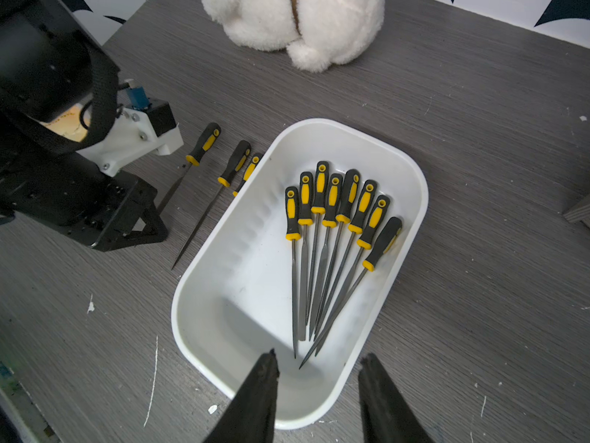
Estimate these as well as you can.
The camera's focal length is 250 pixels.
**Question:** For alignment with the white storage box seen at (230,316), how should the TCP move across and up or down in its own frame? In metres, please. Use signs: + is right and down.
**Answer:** -0.100, 0.115

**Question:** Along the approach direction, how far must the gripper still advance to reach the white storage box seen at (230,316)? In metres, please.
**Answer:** 0.135

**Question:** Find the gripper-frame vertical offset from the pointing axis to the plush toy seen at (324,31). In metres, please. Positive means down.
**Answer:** -0.148

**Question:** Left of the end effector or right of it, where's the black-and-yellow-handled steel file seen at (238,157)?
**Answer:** left

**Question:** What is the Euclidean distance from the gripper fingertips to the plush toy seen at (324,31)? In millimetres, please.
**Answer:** 337

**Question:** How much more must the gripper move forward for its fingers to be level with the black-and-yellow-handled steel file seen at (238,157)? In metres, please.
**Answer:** 0.256

